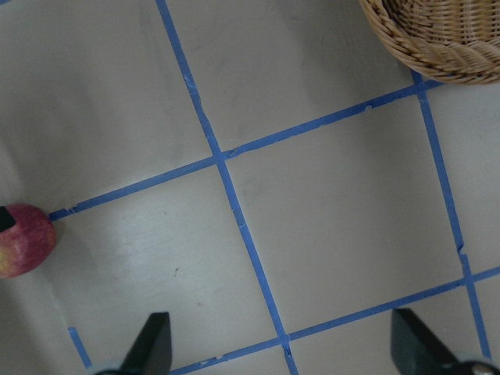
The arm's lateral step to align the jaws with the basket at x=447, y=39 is 19cm right.
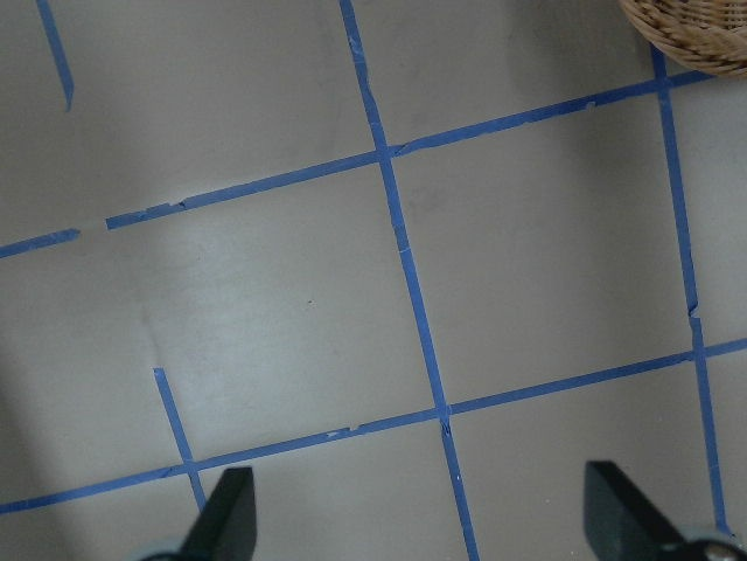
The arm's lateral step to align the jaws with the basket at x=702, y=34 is 24cm right.
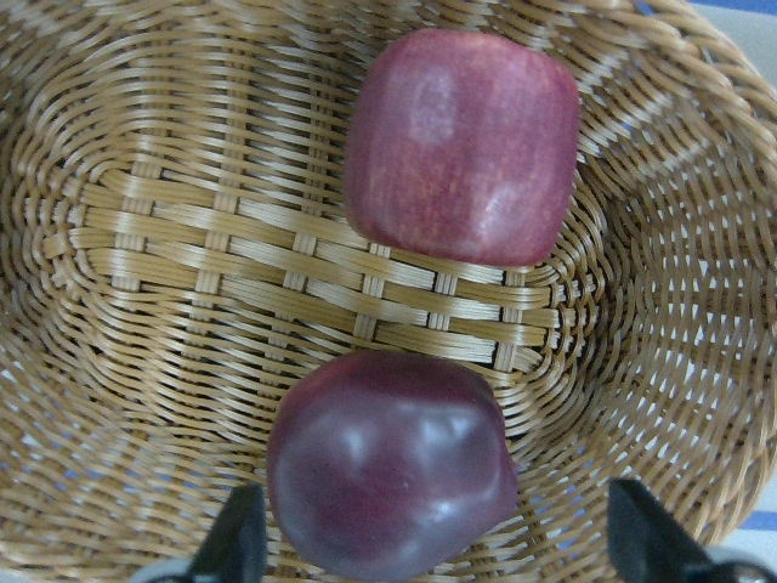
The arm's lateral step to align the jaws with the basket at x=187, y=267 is 9cm left.
